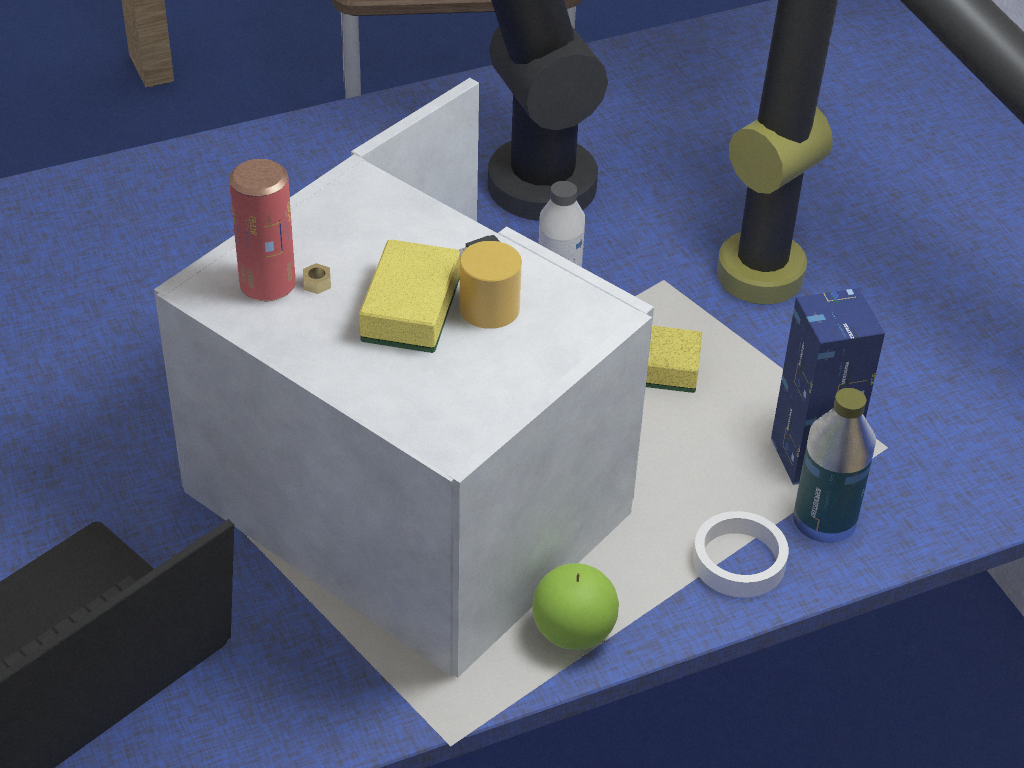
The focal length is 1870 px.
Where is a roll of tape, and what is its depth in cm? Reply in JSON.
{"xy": [733, 580], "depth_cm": 186.2}
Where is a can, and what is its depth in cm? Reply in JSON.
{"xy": [263, 229], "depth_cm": 169.7}
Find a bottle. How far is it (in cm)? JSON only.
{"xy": [835, 470], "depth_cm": 185.7}
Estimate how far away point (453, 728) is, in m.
1.755
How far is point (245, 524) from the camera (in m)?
1.907
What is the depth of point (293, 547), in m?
1.866
